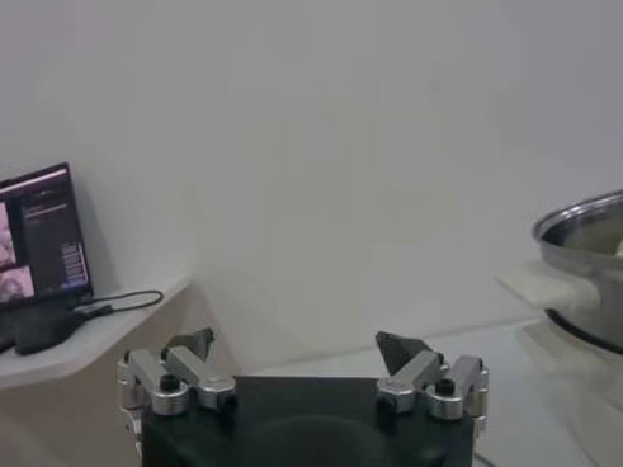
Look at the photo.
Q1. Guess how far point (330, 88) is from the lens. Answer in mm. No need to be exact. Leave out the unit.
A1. 688

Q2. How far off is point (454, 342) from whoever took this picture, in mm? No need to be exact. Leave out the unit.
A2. 688

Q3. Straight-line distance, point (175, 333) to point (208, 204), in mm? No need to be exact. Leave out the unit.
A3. 255

